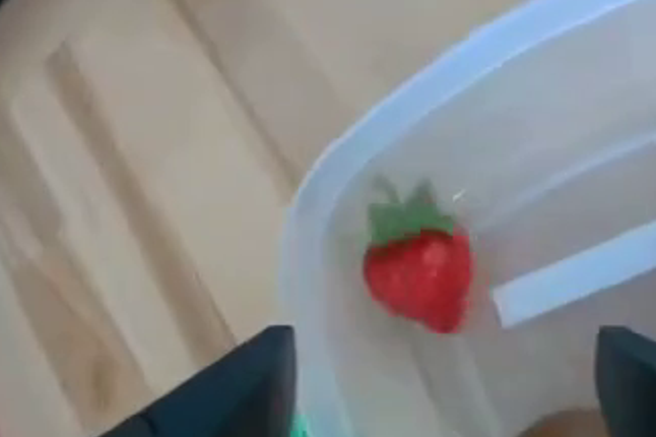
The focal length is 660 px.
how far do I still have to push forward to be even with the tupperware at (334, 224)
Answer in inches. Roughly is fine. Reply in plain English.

Looking down the gripper's axis, the fingertips are behind the tupperware at (334, 224) by 3 inches.

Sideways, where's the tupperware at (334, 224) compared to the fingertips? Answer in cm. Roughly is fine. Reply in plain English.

For the fingers to line up with the tupperware at (334, 224), the hand should shift 3 centimetres to the left.

